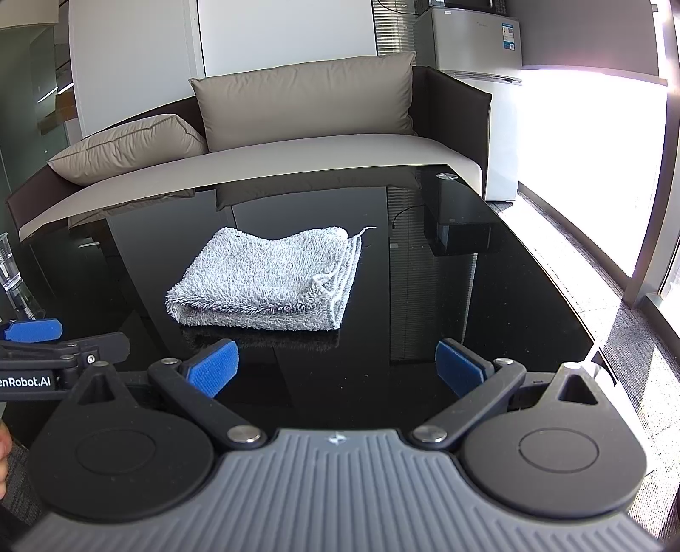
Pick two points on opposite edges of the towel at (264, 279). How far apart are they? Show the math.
Real size ≈ 15.1 cm
Edge pixels: (180, 280), (354, 279)
Size in pixels = sqrt((354 - 180)^2 + (280 - 279)^2) = 174 px
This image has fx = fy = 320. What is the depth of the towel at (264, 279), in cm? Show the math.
Depth = focal length * real size / size in pixels = 320 * 15.1 / 174 = 27.8 cm
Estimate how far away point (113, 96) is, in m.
1.359
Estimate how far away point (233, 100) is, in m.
1.160
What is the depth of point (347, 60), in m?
1.114
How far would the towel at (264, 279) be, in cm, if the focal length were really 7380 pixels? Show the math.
Depth = focal length * real size / size in pixels = 7380 * 15.1 / 174 = 640.4 cm
